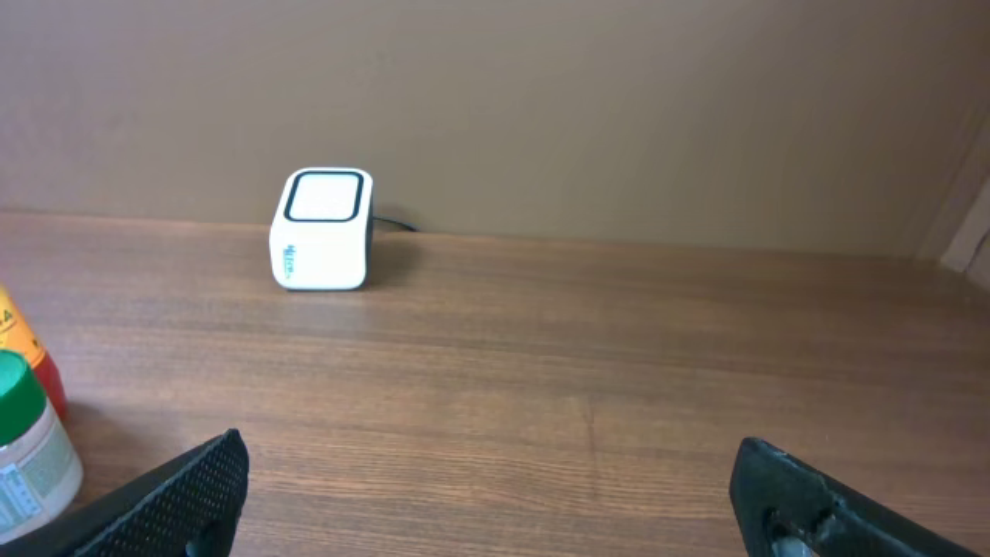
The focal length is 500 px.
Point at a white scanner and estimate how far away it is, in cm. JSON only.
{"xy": [320, 225], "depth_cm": 47.9}
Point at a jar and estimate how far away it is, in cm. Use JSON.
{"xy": [39, 458], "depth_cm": 23.7}
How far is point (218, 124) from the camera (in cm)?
58.1
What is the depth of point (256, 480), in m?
0.294
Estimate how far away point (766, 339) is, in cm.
45.2
